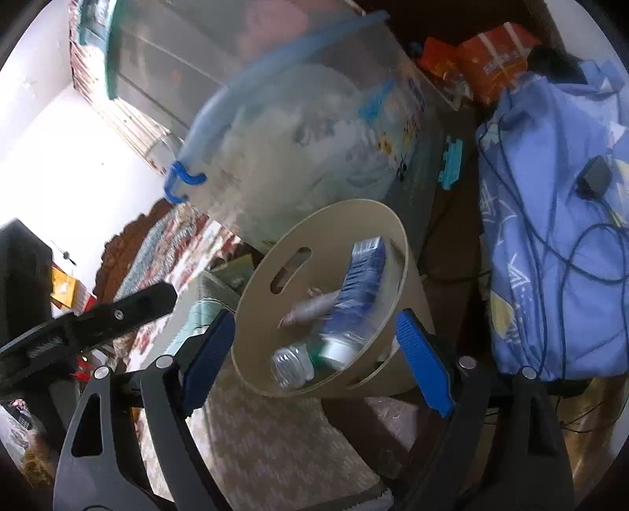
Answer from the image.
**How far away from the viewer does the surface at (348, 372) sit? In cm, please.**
Its depth is about 14.8 cm.

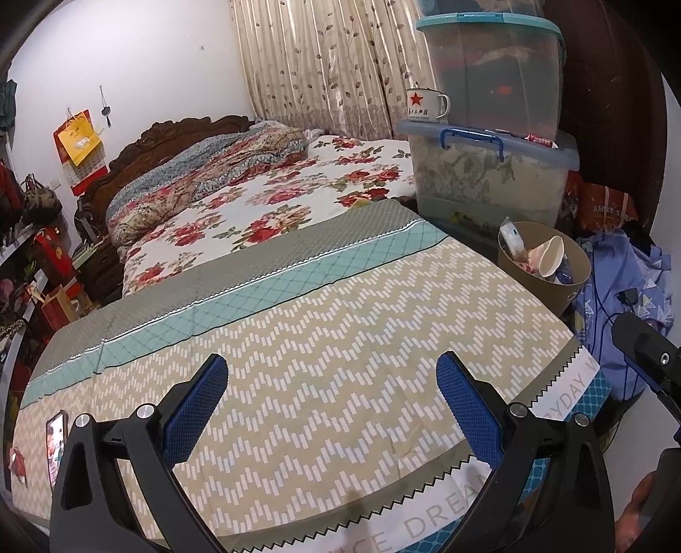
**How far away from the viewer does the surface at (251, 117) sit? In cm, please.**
Its depth is about 202.0 cm.

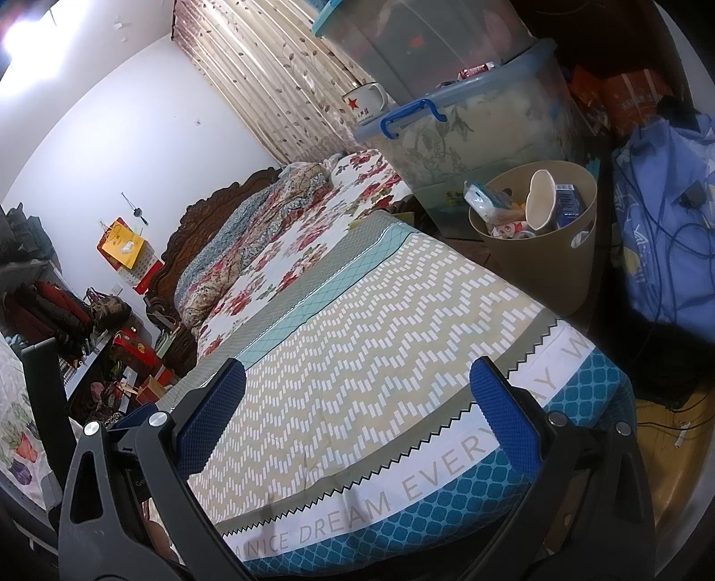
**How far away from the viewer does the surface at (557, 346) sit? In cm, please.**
Its depth is about 17.0 cm.

